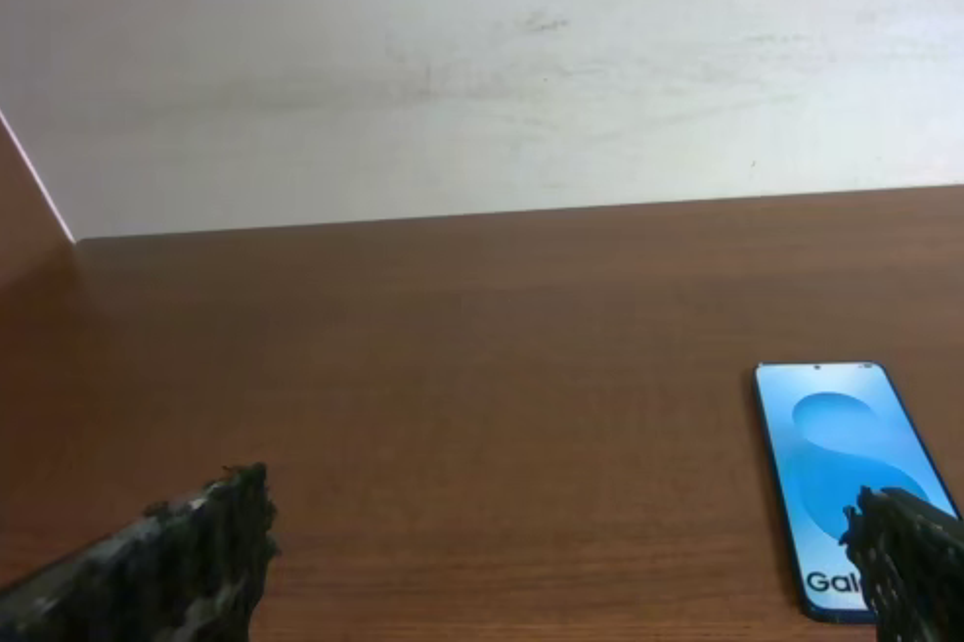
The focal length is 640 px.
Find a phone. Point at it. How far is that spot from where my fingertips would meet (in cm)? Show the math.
Where the fingertips would meet: pixel (567, 516), depth ≈ 9.5 cm
Phone: pixel (843, 443), depth ≈ 32.3 cm
Ahead = object depth - fingertip depth = 32.3 - 9.5 = 22.8 cm
Right of the fingertips ≈ 13.9 cm
Down from the fingertips ≈ 4.4 cm
Distance = sqrt(ahead^2 + right^2 + down^2) = sqrt(22.8^2 + 13.9^2 + 4.4^2) = 27.1 cm
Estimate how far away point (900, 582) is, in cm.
8.7
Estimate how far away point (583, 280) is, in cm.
50.4
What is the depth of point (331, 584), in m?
0.284
